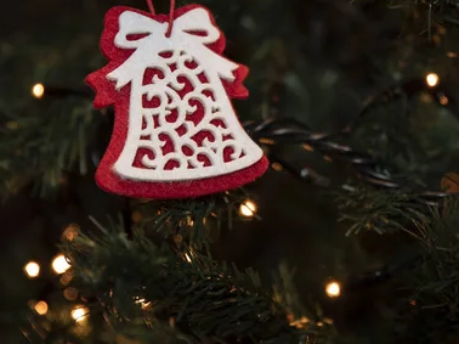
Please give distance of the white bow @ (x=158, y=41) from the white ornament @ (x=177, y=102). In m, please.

about 0.028 m

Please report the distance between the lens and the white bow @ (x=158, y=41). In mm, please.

about 441 mm

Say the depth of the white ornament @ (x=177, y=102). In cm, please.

about 43.2 cm

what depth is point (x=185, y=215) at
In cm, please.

about 43.2 cm

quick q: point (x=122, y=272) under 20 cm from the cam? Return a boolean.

false

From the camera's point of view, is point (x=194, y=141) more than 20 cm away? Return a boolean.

true

